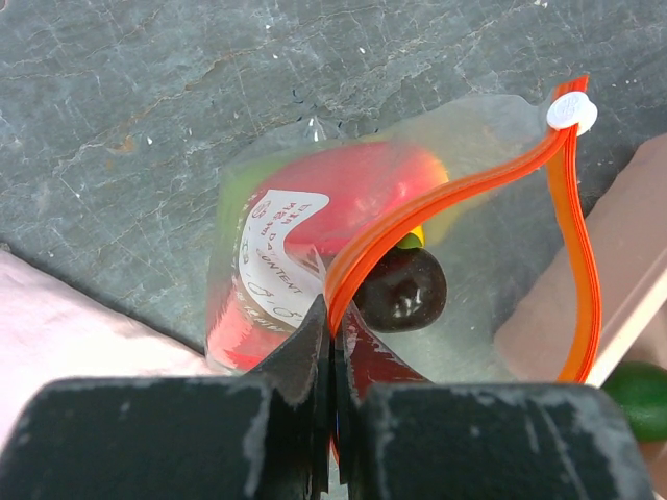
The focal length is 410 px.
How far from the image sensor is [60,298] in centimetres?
31.1

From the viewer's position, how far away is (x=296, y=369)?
3.24 inches

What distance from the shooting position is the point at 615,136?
1.212 feet

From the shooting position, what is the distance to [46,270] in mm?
327

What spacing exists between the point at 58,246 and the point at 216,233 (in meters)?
0.126

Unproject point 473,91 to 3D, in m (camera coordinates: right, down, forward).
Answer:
(0.116, -0.137, 0.352)

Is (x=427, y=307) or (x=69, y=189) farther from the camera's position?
(x=69, y=189)

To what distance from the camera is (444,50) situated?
346 mm

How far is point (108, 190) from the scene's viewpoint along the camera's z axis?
32.7 cm

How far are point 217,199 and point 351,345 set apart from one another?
27.0 cm

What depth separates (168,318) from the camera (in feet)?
1.117

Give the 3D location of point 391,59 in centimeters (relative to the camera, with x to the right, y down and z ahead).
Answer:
(4.3, -16.0, 34.2)

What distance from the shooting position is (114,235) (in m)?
0.330

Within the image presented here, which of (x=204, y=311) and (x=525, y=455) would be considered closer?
(x=525, y=455)

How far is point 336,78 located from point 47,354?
1.027ft

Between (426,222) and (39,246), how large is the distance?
0.322m

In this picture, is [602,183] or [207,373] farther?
[602,183]

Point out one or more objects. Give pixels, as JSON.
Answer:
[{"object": "zipper", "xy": [459, 192]}]
